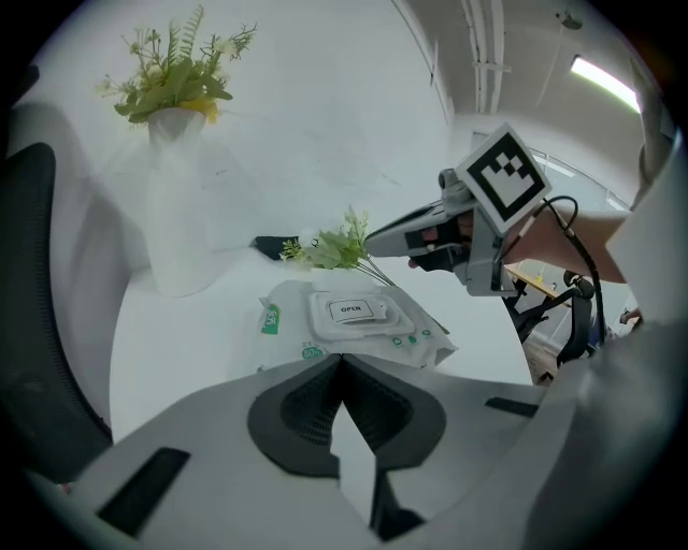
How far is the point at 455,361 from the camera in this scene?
194mm

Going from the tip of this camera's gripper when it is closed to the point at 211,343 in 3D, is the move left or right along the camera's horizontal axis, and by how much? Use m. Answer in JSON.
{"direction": "left", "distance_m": 0.144}

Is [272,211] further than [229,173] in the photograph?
Yes

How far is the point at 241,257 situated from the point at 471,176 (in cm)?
38.9

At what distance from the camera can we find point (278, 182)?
0.36 m

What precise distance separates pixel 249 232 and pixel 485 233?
43.6 centimetres

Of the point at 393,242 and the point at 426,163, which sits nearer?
the point at 393,242

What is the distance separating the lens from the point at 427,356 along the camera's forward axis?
13.2cm

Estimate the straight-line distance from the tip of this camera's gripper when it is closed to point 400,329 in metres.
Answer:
0.05

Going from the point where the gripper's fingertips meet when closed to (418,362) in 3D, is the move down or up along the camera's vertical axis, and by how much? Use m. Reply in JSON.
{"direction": "down", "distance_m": 0.028}

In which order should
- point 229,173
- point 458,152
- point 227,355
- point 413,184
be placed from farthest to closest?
point 458,152 > point 413,184 > point 229,173 > point 227,355

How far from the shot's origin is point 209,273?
217 millimetres

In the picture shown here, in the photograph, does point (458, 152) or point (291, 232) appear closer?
point (291, 232)

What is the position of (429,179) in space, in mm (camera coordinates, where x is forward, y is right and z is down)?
(1343, 838, -930)

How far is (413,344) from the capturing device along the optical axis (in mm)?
134

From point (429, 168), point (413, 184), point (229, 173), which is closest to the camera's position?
point (229, 173)

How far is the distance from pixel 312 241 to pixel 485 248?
0.864 ft

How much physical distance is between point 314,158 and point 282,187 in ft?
0.45

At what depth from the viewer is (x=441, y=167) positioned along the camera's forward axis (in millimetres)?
1558

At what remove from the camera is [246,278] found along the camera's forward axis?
249mm

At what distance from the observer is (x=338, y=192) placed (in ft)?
1.77

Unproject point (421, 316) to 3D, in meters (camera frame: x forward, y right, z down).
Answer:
(0.161, 0.084, 0.045)

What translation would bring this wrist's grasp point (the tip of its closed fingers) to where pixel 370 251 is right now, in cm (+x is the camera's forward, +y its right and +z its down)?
(7.7, 2.3, -8.0)

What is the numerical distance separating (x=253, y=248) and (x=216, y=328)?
0.857 feet

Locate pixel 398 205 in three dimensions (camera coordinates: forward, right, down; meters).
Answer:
(0.982, 0.357, -0.454)

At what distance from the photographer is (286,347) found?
120 mm

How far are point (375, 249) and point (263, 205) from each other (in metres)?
0.33
